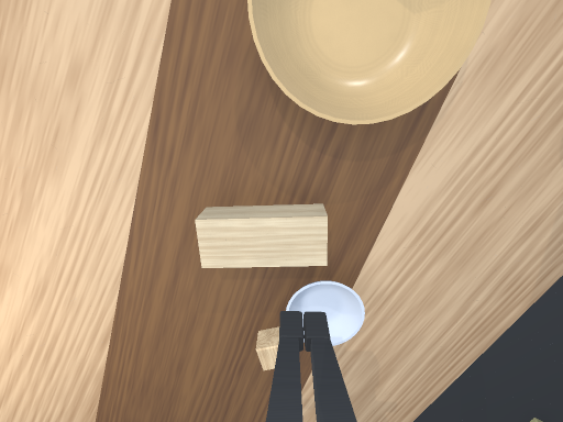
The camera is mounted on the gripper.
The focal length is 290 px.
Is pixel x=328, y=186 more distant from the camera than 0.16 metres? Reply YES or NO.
YES.
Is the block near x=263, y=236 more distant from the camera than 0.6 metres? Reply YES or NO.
NO.
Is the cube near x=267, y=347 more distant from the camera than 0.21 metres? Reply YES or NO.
YES.
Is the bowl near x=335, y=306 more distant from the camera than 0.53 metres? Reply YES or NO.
NO.
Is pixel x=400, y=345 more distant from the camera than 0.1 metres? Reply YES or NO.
YES.
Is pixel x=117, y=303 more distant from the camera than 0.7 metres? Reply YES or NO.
NO.
